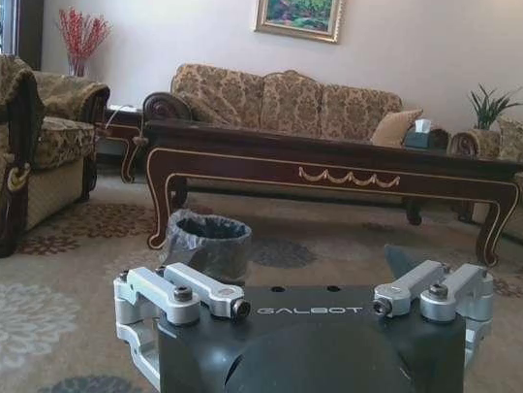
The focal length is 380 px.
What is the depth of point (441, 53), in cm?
386.0
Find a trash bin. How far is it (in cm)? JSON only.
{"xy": [225, 257], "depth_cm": 96.0}
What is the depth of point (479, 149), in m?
2.61
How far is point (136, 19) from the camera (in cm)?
337.8
